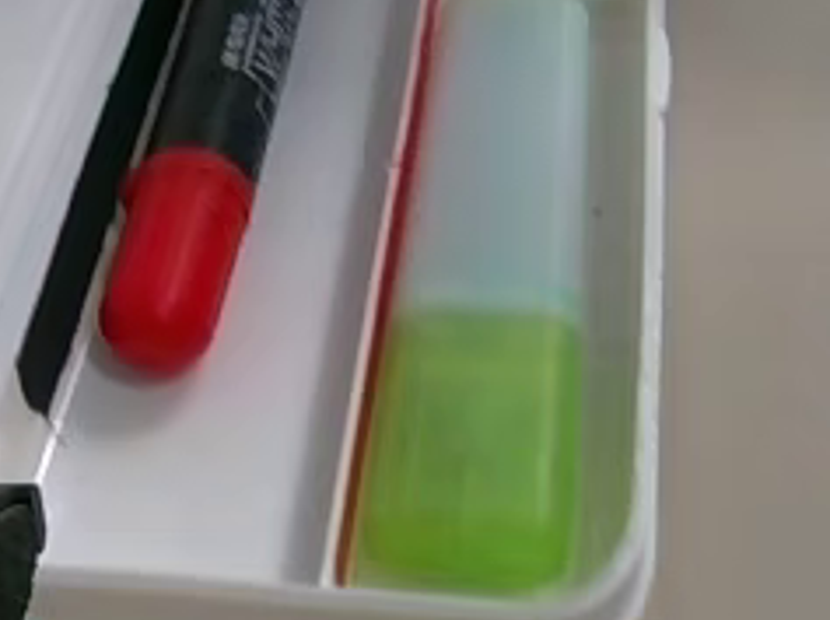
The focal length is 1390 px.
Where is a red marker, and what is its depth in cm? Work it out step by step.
Location: (190, 194)
Edges: (169, 79), (276, 112)
Span in the image = sqrt((276 - 169)^2 + (112 - 79)^2) = 112 px
True span: about 1.7 cm
Depth = focal length * true span / span in the image = 1390 * 1.7 / 112 = 21.1 cm
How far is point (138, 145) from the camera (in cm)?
21.6
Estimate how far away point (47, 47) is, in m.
0.202
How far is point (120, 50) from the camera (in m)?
0.213
